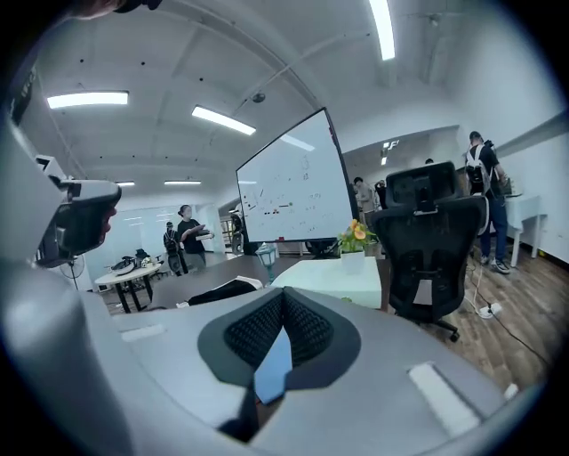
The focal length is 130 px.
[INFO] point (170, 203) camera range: 166.7 in
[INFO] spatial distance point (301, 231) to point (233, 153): 178.6 in
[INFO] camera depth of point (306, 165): 35.7 in
